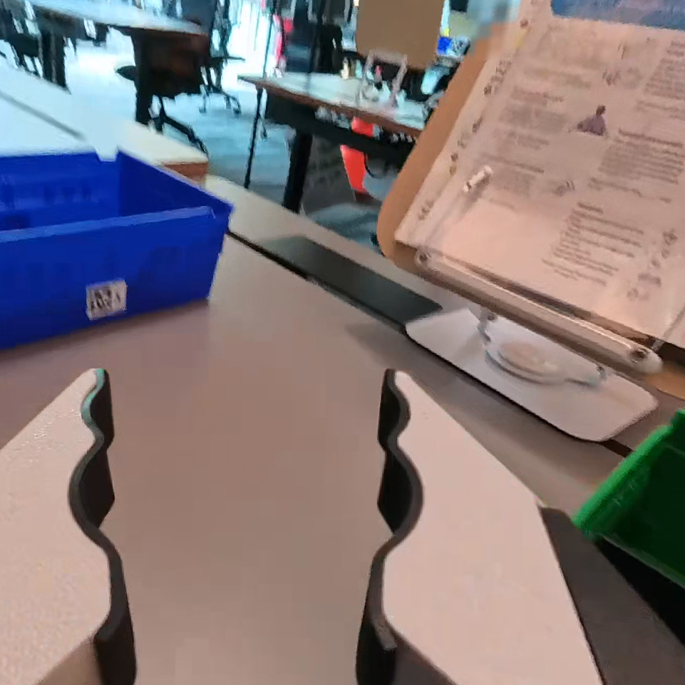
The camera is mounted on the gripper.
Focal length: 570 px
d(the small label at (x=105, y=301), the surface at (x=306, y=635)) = 357 mm
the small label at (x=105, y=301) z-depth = 512 mm
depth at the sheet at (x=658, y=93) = 527 mm
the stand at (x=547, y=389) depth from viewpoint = 618 mm
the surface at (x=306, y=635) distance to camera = 297 mm
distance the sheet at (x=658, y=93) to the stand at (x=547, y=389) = 258 mm
